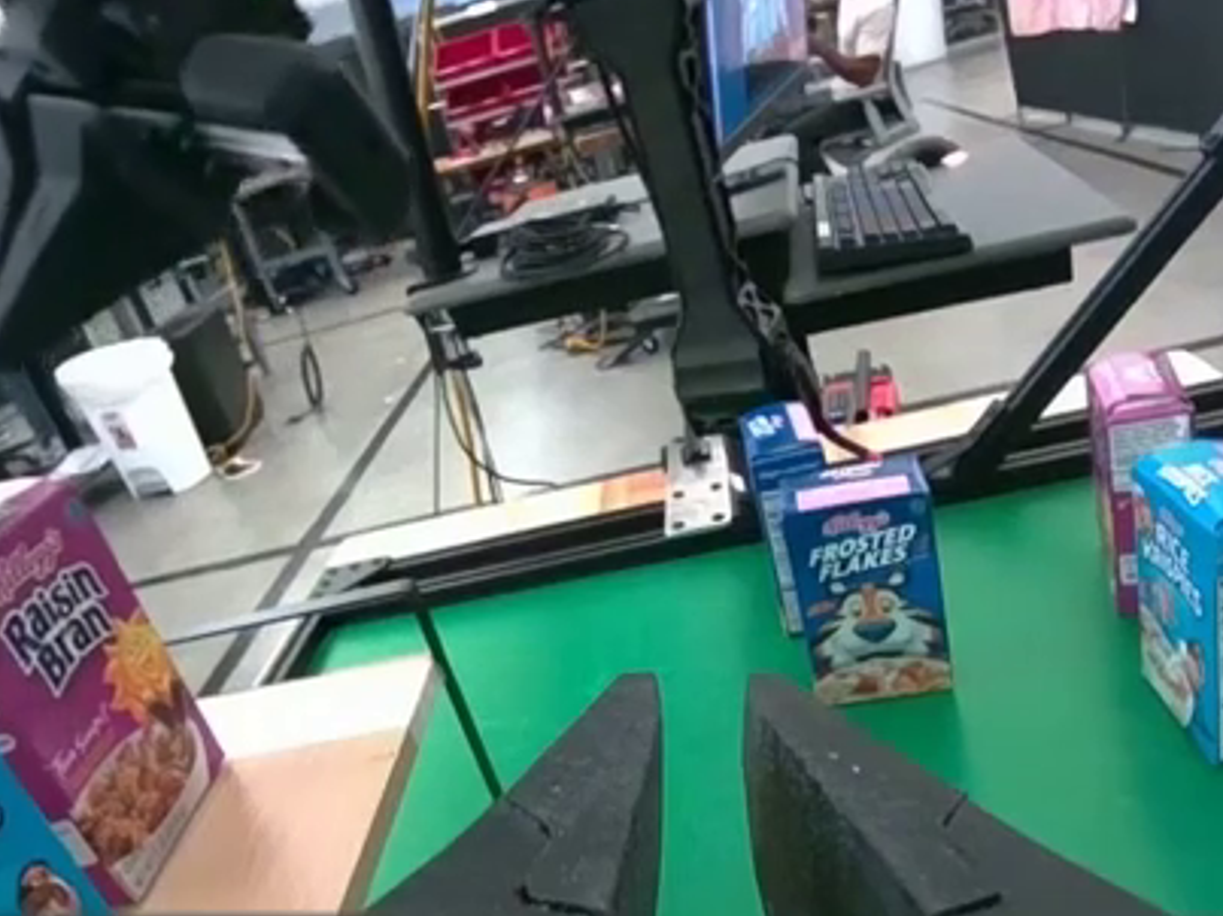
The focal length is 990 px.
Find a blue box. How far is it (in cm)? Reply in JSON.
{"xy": [857, 505], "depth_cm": 48.0}
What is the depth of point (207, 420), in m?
4.12
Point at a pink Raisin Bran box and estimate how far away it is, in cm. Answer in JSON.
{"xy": [1, 589], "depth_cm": 29.0}
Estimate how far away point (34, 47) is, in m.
0.27
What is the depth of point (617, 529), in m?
0.77
